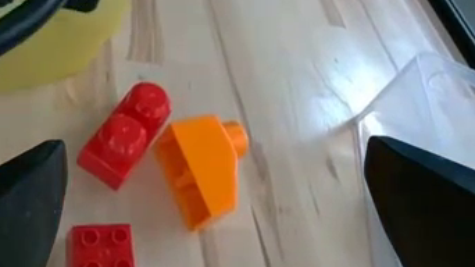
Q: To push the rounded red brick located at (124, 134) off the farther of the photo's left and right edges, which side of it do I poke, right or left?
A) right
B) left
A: B)
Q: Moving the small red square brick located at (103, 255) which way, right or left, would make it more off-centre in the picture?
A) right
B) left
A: B)
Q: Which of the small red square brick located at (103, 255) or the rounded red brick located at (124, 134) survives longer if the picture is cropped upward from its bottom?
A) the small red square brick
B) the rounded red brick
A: B)
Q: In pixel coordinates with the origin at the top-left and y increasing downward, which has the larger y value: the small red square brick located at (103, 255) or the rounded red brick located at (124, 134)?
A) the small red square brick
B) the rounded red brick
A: A)
